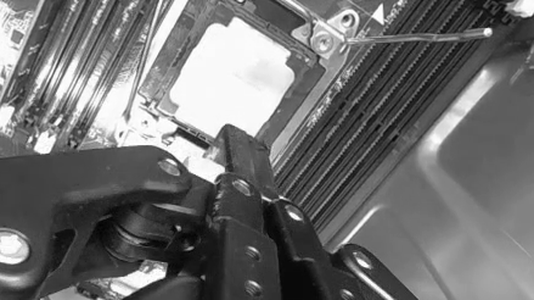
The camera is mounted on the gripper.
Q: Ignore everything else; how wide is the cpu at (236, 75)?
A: 1.8 inches
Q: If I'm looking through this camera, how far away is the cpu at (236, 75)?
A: 8.1 inches
